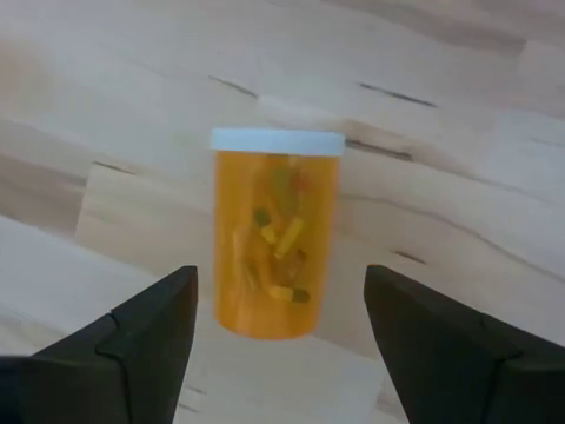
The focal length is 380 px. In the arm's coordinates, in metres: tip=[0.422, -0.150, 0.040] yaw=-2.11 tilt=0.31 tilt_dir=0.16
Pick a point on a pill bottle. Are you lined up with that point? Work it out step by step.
Pill bottle: at (277, 164)
Where the gripper would land: (288, 269)
Error right in the picture ≈ -0.003 m
Error up in the picture ≈ 0.033 m
Picture right, in the arm's axes = (cos(yaw), sin(yaw)) = (cos(-2.11), sin(-2.11)) = (-0.513, -0.858)
Picture up, in the arm's axes = (-sin(yaw), cos(yaw)) = (0.858, -0.513)
Move = error right × picture right + error up × picture up = -0.003 × (-0.513, -0.858) + 0.033 × (0.858, -0.513) = (0.030, -0.014) m
New position = tip + move = (0.422, -0.150) + (0.030, -0.014) = (0.452, -0.164) m
Length of the move = √(0.030² + (-0.014)²) = 0.033 m
Lined up (within 0.02 m)? 0.033 ≥ 0.02, so no
